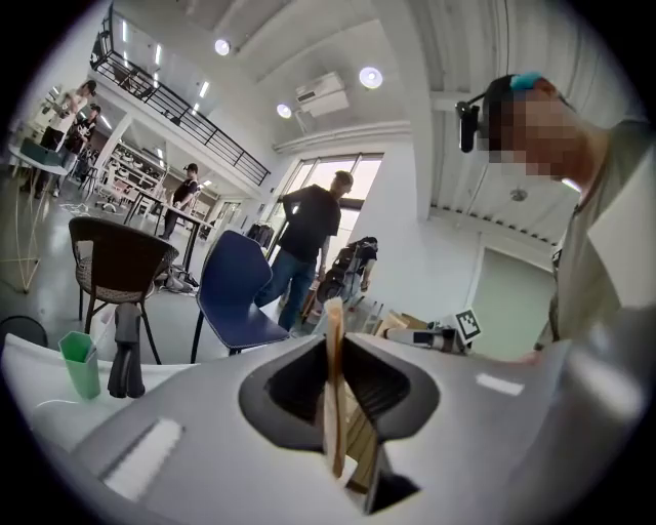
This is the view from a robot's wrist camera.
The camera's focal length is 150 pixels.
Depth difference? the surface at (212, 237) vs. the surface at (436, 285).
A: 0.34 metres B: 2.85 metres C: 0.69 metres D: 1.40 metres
B

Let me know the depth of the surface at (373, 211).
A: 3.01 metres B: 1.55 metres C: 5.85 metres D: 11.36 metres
A

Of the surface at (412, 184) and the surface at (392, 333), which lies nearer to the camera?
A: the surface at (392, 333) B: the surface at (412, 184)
A

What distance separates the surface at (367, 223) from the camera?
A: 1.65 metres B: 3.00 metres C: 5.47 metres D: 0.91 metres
B

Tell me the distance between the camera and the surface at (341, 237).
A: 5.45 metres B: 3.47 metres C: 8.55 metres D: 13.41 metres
B

